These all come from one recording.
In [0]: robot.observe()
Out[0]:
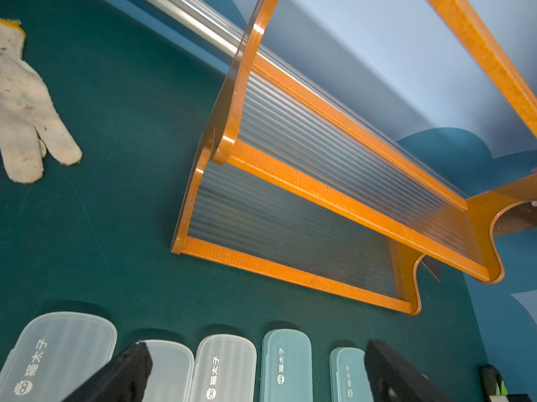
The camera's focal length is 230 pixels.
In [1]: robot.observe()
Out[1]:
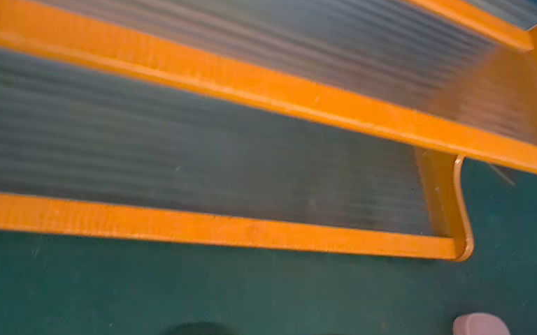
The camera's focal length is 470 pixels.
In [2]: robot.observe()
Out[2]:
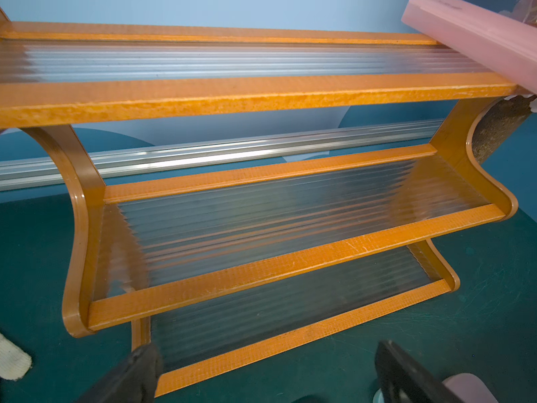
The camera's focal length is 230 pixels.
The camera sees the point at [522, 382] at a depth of 30.5 centimetres.
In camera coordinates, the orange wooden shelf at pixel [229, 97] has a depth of 12.0 centimetres.
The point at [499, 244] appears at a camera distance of 45.9 centimetres.
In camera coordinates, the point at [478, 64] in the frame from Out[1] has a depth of 40.6 centimetres.
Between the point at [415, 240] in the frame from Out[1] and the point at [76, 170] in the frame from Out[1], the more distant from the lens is the point at [415, 240] in the frame from Out[1].
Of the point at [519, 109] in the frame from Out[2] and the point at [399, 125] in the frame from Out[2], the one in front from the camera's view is the point at [519, 109] in the frame from Out[2].
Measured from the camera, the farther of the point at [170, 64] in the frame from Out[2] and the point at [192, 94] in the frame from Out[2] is the point at [170, 64] in the frame from Out[2].
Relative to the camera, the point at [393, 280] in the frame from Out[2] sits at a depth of 37.0 centimetres.
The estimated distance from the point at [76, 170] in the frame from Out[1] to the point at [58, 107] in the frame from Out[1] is 4.5 centimetres.
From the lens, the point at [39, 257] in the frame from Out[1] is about 30.7 centimetres away.
